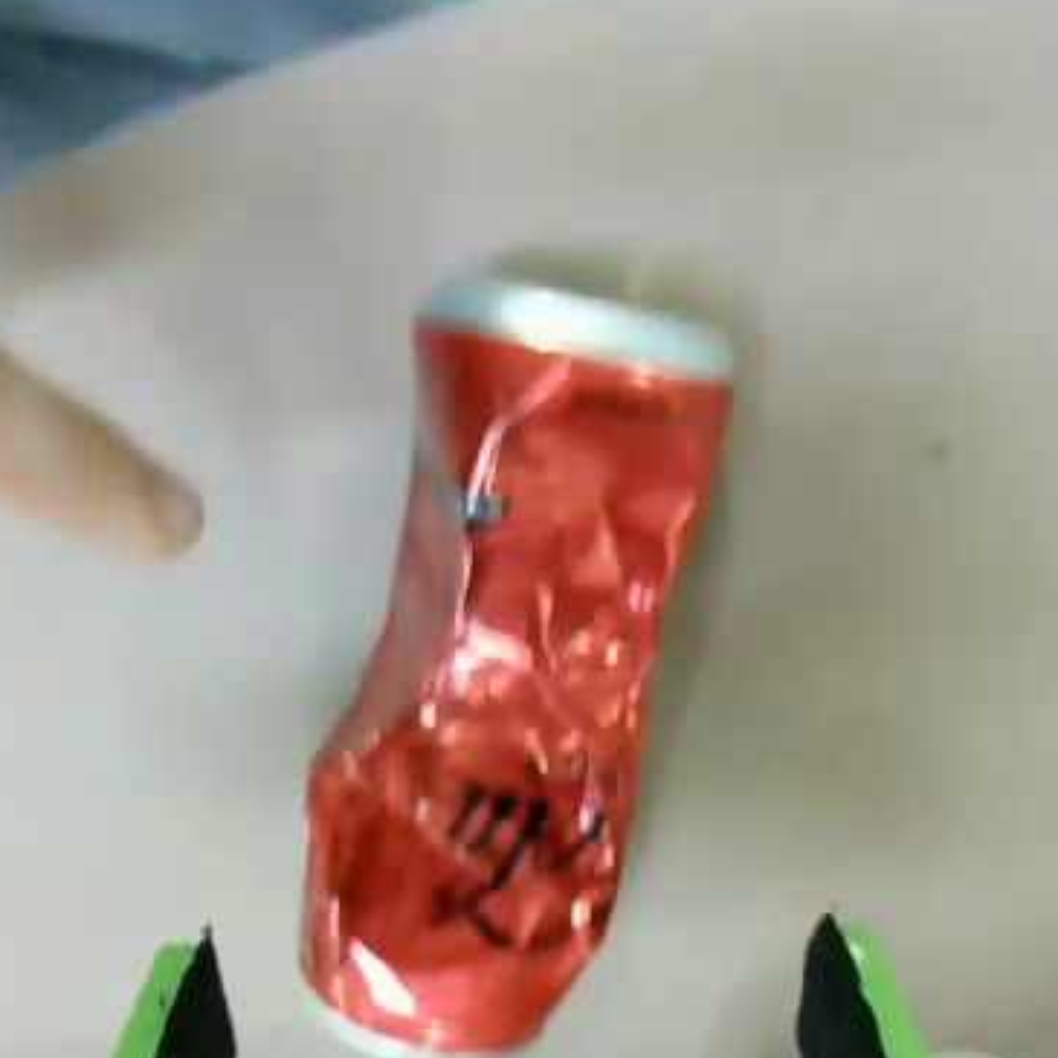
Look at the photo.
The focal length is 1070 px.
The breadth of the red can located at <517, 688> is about 4.3 cm.
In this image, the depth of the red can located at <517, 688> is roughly 15.6 cm.
